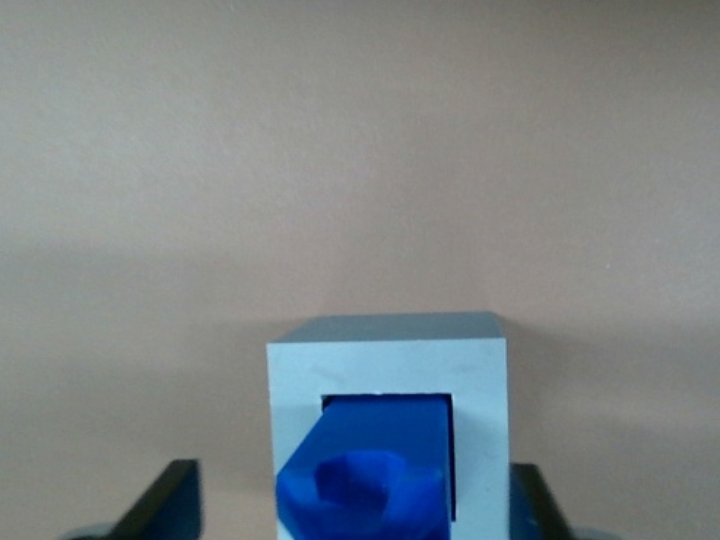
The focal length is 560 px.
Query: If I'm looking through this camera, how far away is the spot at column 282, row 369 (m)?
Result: About 0.214 m.
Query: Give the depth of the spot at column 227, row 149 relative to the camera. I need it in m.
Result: The depth is 0.293 m.
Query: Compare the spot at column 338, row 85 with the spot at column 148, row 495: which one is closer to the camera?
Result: That would be the spot at column 148, row 495.
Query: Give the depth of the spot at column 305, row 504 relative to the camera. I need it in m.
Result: It's 0.146 m away.
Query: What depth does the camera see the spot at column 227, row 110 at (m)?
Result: Roughly 0.292 m.
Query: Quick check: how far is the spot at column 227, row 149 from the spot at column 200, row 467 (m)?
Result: Estimated: 0.169 m.
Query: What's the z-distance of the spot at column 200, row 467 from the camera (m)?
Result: About 0.305 m.
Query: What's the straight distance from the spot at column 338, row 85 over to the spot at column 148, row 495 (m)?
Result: Roughly 0.216 m in a straight line.
